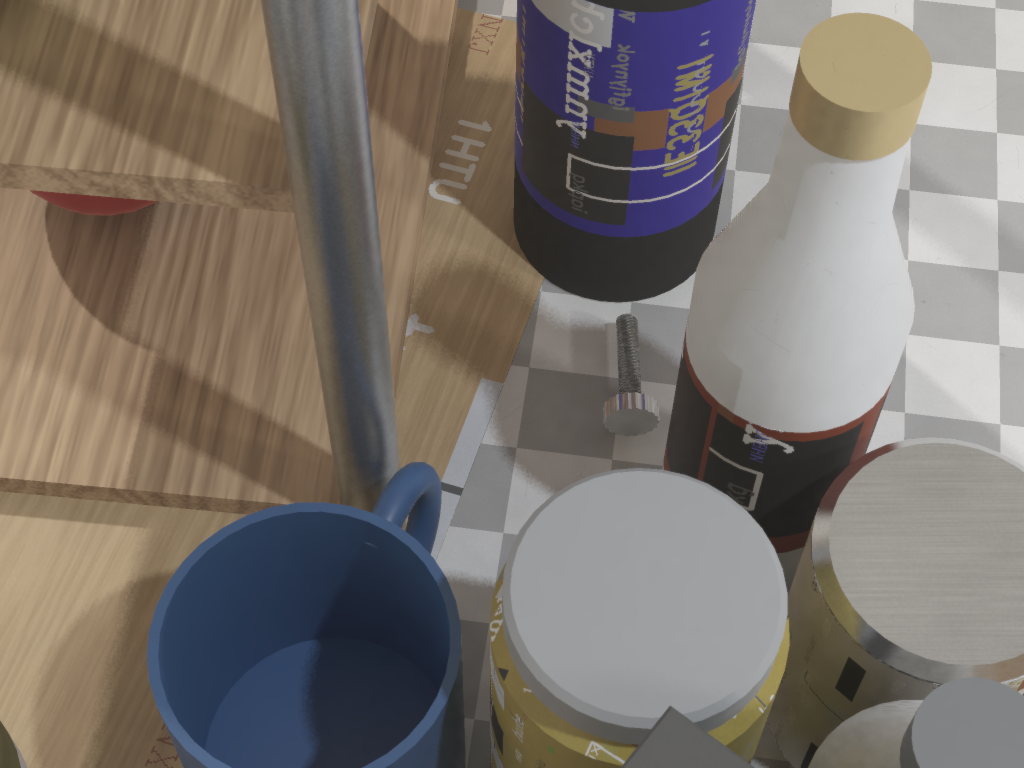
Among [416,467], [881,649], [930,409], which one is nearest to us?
[881,649]

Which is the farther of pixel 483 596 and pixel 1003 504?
pixel 483 596

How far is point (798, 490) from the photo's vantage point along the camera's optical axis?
0.510 meters

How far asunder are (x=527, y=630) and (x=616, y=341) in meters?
0.223

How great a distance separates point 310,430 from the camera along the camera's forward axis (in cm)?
60.0

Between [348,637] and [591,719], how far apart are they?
16.4 cm

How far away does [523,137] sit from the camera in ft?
1.964

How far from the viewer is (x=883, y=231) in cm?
43.7

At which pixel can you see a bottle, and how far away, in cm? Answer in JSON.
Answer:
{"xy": [806, 290], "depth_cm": 44.2}

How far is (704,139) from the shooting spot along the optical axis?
0.576 meters

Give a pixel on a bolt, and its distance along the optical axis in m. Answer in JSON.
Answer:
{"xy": [629, 400], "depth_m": 0.598}

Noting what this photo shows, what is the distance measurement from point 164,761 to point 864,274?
0.878 ft

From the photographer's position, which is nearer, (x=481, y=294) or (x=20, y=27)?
(x=20, y=27)

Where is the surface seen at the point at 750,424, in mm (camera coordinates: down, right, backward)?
(11, 66, -483)

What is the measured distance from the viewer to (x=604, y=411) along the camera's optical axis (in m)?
0.606

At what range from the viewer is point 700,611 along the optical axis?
429 millimetres

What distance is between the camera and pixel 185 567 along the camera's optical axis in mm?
483

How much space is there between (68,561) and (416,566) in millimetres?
152

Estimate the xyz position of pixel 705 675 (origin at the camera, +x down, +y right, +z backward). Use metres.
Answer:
(0.070, 0.046, -0.420)
